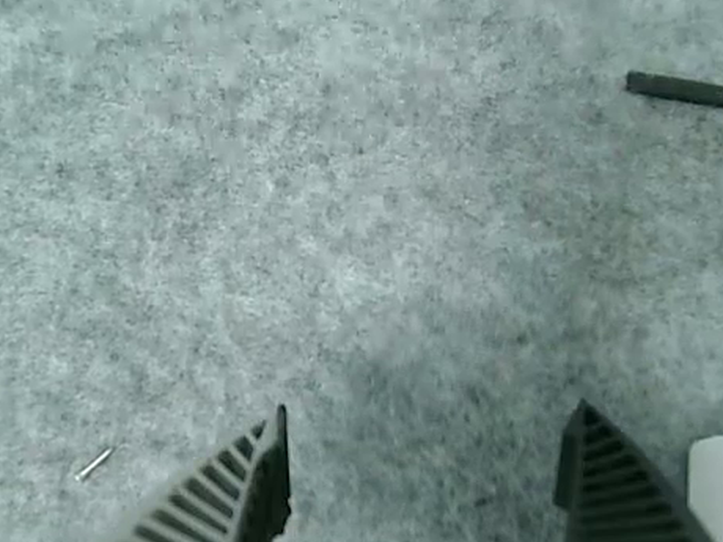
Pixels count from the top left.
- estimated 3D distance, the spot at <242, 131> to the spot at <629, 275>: 3.5 inches.
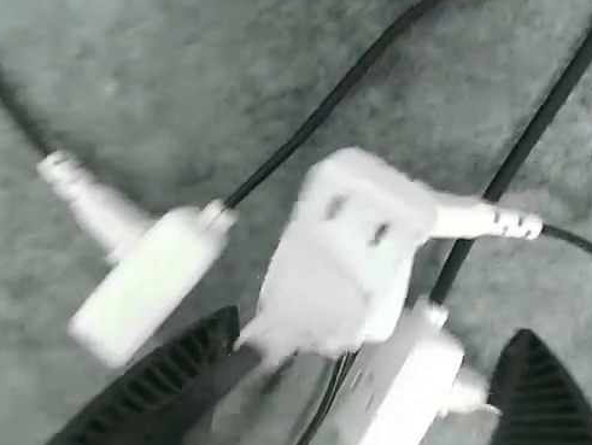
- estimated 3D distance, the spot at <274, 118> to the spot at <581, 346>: 5.5 inches.
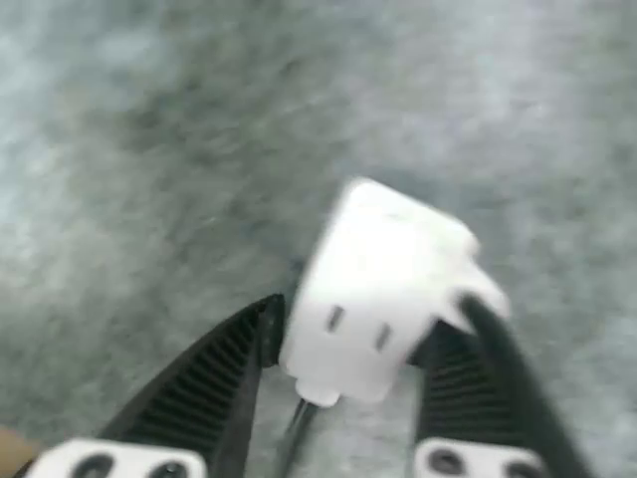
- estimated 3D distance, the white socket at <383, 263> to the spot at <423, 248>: 0.4 inches.
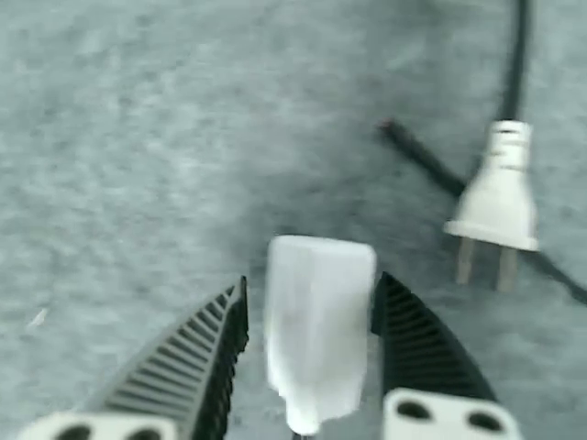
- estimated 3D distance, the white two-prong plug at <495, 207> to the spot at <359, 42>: 2.3 inches.
